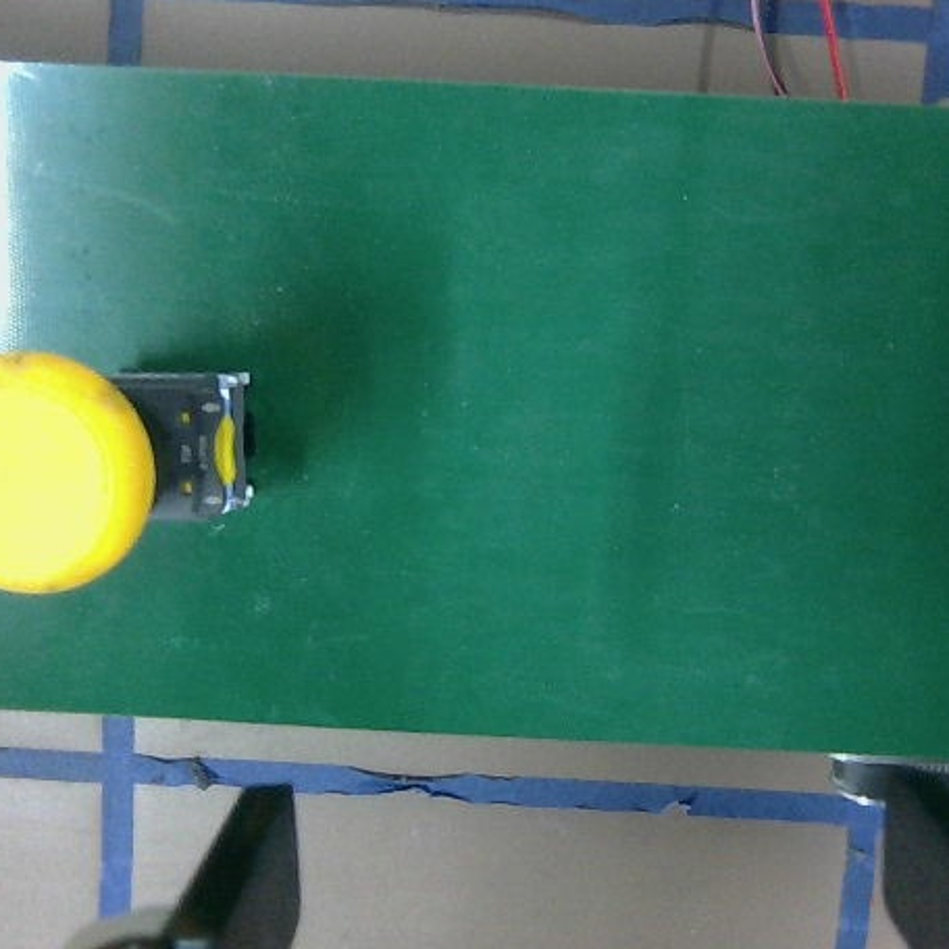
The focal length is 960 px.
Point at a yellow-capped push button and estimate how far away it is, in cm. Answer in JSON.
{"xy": [30, 454], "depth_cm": 15.5}
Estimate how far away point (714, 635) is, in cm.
22.5
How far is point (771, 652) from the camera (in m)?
0.225
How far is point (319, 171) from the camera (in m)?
0.213
